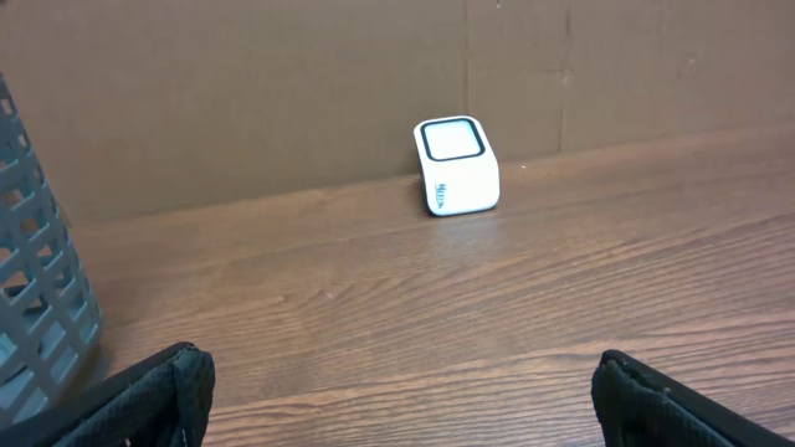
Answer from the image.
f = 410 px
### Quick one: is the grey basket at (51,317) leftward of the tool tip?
yes

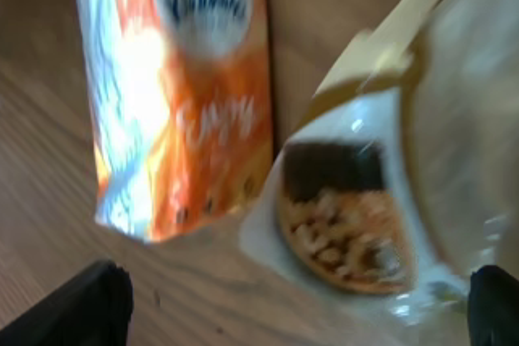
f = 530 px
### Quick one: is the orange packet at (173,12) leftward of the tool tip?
yes

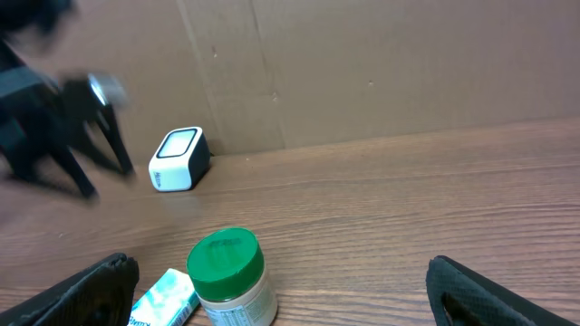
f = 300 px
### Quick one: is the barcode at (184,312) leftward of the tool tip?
yes

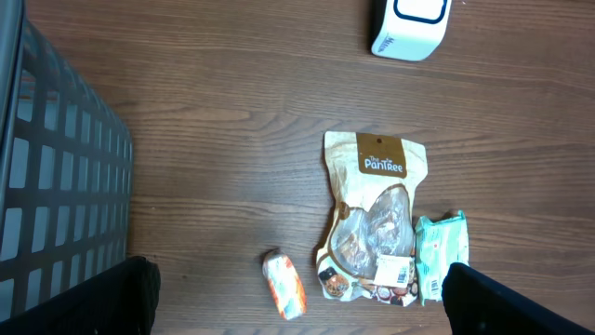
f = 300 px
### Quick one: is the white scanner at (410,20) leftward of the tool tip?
no

